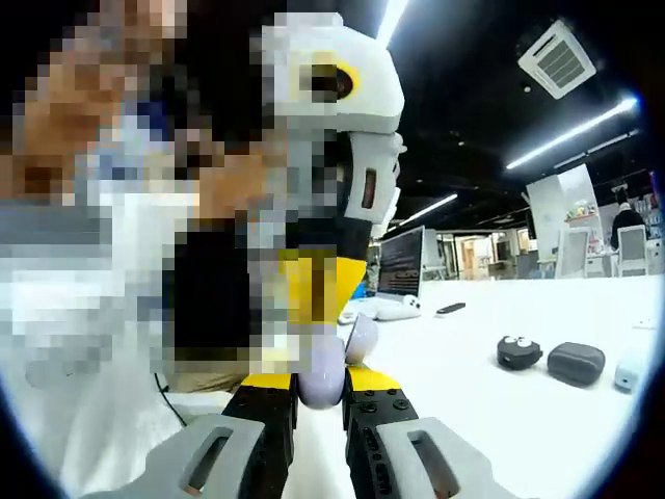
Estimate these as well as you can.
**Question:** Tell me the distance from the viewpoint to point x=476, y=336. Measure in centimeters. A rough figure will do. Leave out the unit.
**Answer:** 32

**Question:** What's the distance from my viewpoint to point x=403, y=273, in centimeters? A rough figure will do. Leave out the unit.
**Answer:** 72

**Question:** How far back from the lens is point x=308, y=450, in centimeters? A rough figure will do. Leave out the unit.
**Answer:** 13

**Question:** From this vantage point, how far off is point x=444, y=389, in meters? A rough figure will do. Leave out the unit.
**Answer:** 0.19

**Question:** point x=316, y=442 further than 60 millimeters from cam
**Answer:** Yes

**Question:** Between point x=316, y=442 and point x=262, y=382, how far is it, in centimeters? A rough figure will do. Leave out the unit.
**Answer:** 12

